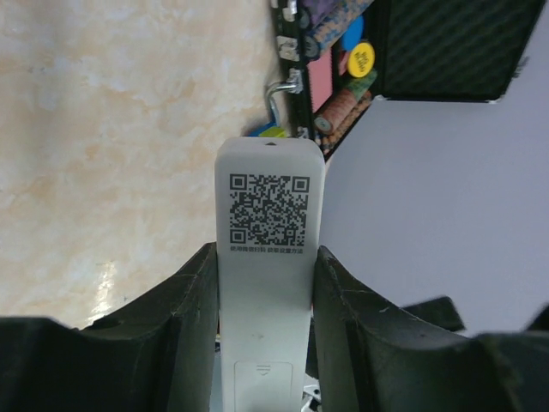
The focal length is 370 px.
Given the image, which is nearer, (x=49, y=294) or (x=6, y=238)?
(x=6, y=238)

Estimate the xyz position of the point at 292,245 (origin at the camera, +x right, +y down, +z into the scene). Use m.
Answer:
(0.006, 0.014, 0.127)

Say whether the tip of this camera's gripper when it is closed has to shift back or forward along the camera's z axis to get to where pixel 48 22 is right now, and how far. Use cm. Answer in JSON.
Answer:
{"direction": "forward", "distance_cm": 8.8}

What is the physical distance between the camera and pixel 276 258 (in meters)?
0.13

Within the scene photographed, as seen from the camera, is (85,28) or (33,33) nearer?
(33,33)

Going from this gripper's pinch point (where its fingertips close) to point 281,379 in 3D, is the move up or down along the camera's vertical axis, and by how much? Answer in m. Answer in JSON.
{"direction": "down", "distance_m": 0.053}

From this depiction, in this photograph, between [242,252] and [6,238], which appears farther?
[6,238]

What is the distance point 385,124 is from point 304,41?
36.4 centimetres

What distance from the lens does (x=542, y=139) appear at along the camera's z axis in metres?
0.61

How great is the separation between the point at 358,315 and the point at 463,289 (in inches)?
27.95

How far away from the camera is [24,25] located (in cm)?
22.7

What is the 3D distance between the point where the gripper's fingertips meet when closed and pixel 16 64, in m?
0.21

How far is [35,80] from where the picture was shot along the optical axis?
245 mm

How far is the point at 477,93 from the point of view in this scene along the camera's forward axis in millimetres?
633

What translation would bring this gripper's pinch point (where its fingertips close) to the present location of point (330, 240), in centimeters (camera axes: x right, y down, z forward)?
(12.7, 5.7, 66.8)

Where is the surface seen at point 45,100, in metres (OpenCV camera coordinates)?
(-0.163, -0.074, 0.256)

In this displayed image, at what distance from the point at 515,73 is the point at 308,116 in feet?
1.16

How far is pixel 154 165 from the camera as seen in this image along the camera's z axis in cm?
36.6

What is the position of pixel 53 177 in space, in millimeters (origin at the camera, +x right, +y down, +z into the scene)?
(-173, -23, 284)

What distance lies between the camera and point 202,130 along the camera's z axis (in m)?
0.40

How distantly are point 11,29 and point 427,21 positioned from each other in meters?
0.55

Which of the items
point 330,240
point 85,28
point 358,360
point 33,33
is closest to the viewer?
point 358,360

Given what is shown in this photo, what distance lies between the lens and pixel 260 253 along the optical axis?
12.8 centimetres

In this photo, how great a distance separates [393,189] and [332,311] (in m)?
0.68

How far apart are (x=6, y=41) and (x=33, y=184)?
0.333 ft

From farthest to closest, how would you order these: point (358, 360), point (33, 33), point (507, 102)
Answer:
point (507, 102)
point (33, 33)
point (358, 360)

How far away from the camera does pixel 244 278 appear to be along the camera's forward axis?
0.13 metres
